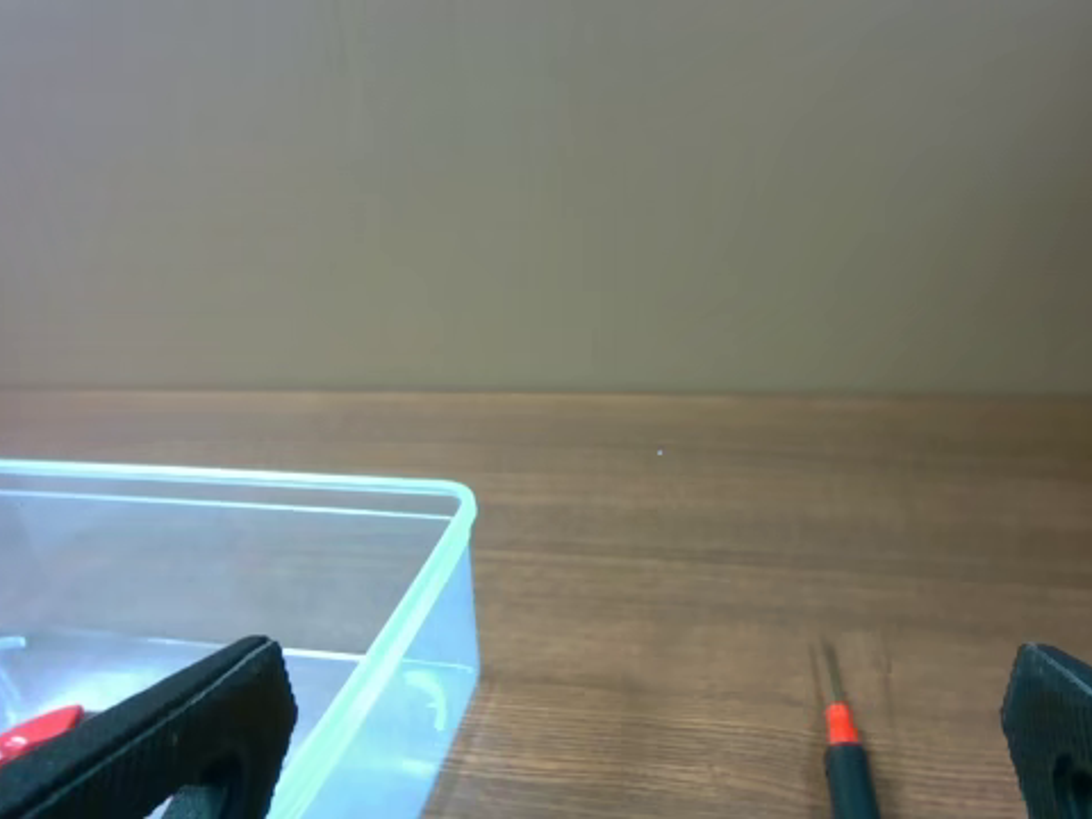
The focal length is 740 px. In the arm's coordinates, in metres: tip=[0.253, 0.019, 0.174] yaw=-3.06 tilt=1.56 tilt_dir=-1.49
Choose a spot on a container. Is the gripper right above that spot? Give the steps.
Container: at (108, 567)
Where the gripper would land: below the picture
Gap right in the picture ≈ -0.274 m
Gap up in the picture ≈ 0.221 m
Picture right, in the arm's axes = (cos(yaw), sin(yaw)) = (cos(-3.06), sin(-3.06)) = (-0.997, -0.082)
Picture up, in the arm's axes = (-sin(yaw), cos(yaw)) = (0.082, -0.997)
Move = gap right · picture right + gap up · picture up = -0.274 · (-0.997, -0.082) + 0.221 · (0.082, -0.997) = (0.291, -0.198) m
New position = tip + move = (0.253, 0.019) + (0.291, -0.198) = (0.544, -0.179) m
Distance to move = √(0.291² + (-0.198)²) = 0.352 m
Lined up (within 0.02 m)? 0.352 ≥ 0.02, so no
